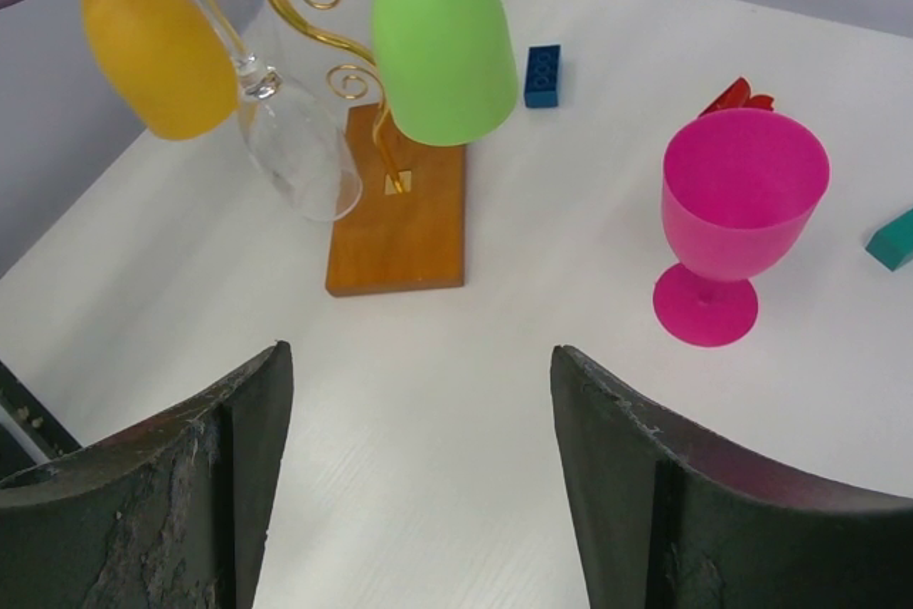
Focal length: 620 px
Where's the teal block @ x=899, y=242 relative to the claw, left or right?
right
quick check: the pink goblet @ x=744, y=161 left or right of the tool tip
right
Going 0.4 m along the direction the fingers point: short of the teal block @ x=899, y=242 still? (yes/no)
No
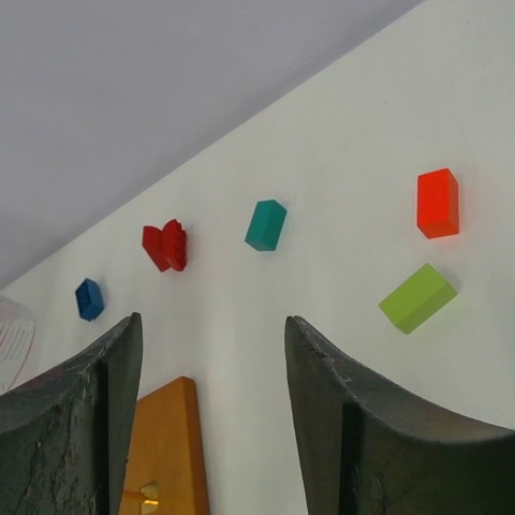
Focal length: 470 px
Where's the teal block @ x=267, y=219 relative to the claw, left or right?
right
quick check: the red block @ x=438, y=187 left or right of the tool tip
right
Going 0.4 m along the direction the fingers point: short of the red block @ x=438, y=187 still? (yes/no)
No
